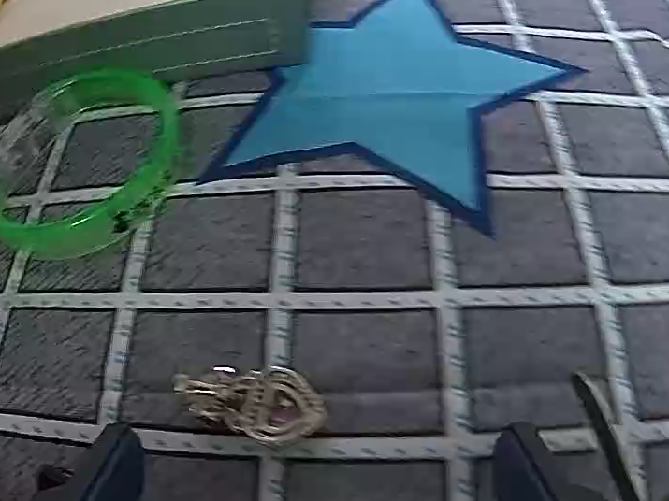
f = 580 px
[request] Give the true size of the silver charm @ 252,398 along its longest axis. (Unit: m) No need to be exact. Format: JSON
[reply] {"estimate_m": 0.03}
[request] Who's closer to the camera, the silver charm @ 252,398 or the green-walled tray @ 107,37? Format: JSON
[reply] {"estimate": "silver charm"}
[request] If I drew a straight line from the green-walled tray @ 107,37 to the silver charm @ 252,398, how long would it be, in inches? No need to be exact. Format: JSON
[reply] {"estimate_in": 5}
